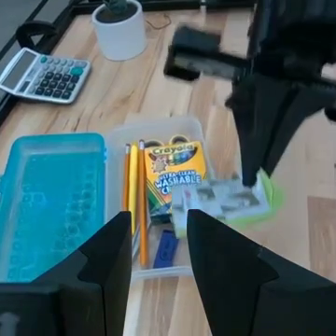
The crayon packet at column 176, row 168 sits 375 millimeters from the camera.
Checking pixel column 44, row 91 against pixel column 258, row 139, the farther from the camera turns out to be pixel column 44, row 91.
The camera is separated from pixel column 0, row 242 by 373 millimeters.
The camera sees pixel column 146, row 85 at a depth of 542 millimeters.
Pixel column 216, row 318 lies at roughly 81 millimeters from the camera.
